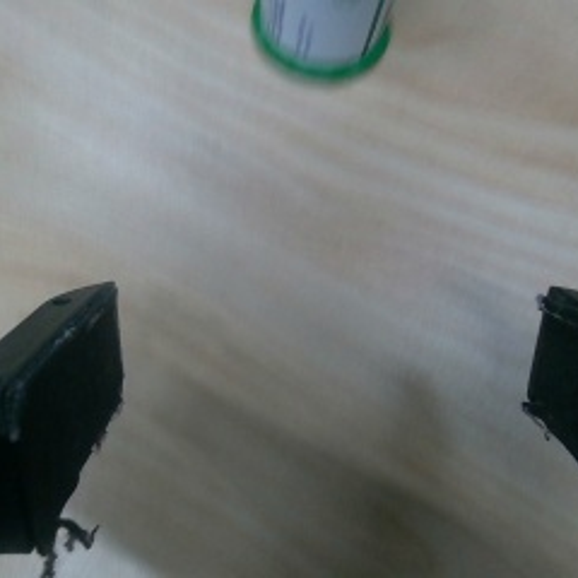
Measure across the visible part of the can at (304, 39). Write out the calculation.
Physical size ≈ 3.6 cm
Opposite edges: (256, 39), (388, 39)
Size in the image = 388 - 256 = 132 px
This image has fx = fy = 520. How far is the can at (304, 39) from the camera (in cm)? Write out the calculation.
Depth = focal length * physical size / size in the image = 520 * 3.6 / 132 = 14.2 cm
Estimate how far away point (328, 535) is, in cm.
10.8
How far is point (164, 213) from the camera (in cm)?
12.7
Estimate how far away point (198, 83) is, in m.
0.139
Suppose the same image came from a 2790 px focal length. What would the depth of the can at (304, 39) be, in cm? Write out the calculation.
Depth = focal length * physical size / size in the image = 2790 * 3.6 / 132 = 76.1 cm
